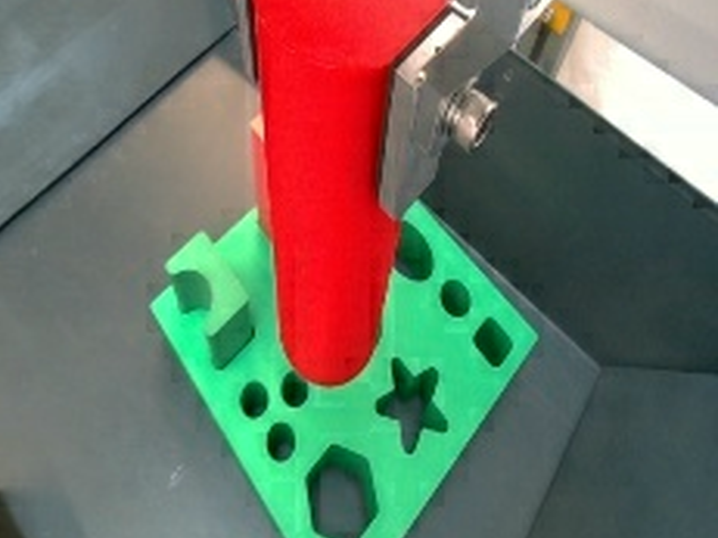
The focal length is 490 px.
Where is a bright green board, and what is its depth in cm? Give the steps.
Pixel: (449, 346)
Edges: (231, 446), (496, 290)
Size in the image = √((496 − 231)² + (446 − 290)²) = 308 px
True size ≈ 23.8 cm
Distance from the camera = focal length × true size / size in the image = 490 × 23.8 / 308 = 37.9 cm
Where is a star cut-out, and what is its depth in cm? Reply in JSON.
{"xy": [408, 402], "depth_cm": 41.6}
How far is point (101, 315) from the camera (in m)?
0.448
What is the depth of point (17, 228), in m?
0.484
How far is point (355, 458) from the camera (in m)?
0.367
